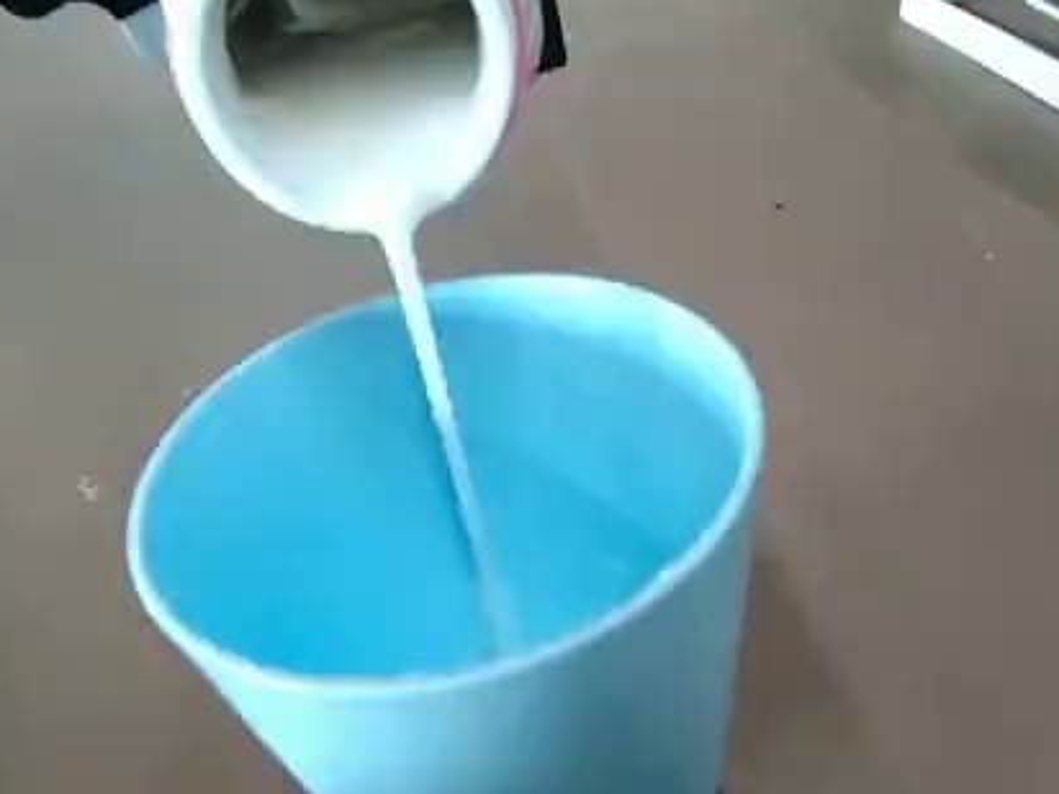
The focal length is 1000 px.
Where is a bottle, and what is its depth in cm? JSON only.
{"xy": [353, 32], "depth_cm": 13.6}
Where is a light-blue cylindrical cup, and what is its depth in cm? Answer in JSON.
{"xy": [530, 779], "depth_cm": 10.5}
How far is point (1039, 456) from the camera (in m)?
0.22
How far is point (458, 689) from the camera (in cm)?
9.0
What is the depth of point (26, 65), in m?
0.58
